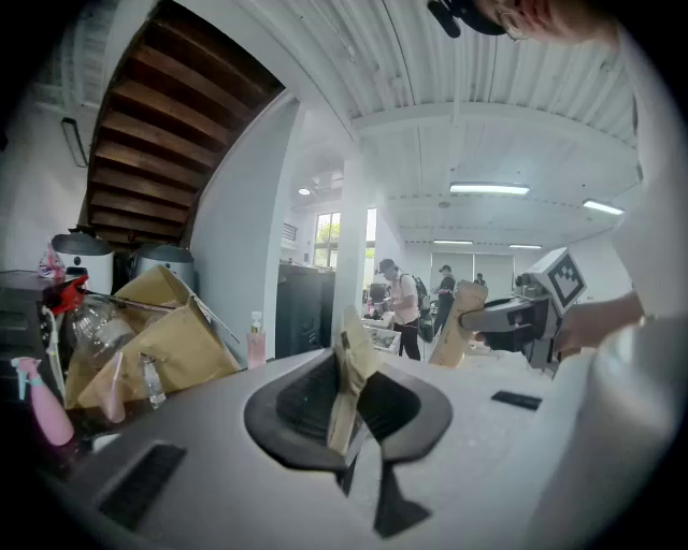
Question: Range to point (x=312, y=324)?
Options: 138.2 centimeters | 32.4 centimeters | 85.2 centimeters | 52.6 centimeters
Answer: 138.2 centimeters

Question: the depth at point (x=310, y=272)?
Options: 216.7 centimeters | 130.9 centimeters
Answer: 130.9 centimeters

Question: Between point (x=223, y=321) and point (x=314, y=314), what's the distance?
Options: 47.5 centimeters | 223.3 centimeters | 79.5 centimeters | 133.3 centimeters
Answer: 79.5 centimeters

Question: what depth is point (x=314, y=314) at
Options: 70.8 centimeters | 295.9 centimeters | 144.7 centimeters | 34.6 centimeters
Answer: 144.7 centimeters

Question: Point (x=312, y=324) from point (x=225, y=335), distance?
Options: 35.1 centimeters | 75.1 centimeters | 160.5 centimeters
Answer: 75.1 centimeters

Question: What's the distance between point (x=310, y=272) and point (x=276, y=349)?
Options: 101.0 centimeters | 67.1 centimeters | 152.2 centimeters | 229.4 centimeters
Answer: 67.1 centimeters

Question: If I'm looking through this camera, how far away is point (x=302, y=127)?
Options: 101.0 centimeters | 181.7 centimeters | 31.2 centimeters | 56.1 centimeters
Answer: 101.0 centimeters

